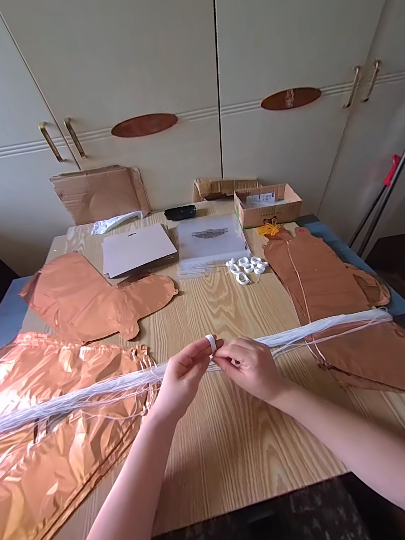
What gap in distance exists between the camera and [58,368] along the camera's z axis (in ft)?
1.485

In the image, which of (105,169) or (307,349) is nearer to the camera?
(307,349)

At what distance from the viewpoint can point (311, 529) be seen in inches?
14.22

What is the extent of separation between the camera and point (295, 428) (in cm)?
34.7

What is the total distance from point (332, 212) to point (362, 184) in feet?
0.670

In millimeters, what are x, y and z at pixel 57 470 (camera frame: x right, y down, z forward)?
(-235, 325, 352)

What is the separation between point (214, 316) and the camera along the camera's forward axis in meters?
0.501

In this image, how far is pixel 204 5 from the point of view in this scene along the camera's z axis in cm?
51.7

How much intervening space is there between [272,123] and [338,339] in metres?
0.783

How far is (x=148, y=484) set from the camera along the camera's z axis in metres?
0.276

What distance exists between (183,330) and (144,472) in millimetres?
243

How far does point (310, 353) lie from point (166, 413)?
0.288 meters

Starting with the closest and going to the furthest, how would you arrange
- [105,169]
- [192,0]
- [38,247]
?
[192,0]
[105,169]
[38,247]

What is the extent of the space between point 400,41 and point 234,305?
3.753 ft

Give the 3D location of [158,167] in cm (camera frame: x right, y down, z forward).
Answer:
(-15.1, -35.3, 74.5)

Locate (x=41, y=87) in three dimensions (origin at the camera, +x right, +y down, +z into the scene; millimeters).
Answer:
(-408, -464, 550)

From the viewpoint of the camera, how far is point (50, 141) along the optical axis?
0.623 meters

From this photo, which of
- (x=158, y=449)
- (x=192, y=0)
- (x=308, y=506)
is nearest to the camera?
(x=158, y=449)

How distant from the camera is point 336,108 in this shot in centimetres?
75.6

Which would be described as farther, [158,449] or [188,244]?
[188,244]

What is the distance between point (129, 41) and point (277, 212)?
0.582 metres

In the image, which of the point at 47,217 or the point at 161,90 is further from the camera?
the point at 47,217

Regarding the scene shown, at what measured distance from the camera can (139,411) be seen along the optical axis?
37.7cm
